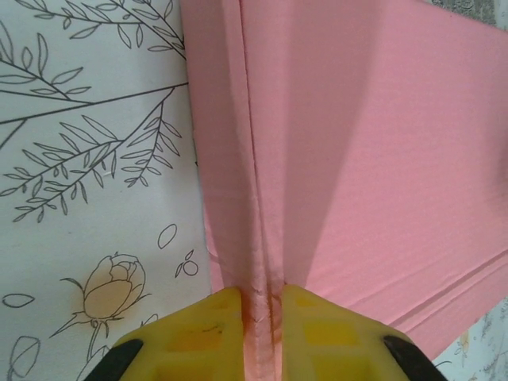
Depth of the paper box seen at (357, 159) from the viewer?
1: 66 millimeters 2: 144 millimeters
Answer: 2
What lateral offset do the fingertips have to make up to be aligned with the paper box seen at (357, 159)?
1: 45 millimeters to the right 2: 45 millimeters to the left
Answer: 1
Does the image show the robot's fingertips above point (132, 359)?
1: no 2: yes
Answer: 2
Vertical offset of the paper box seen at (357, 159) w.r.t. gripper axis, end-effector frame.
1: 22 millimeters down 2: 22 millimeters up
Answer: 2
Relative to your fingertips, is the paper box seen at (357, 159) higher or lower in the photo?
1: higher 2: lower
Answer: 1
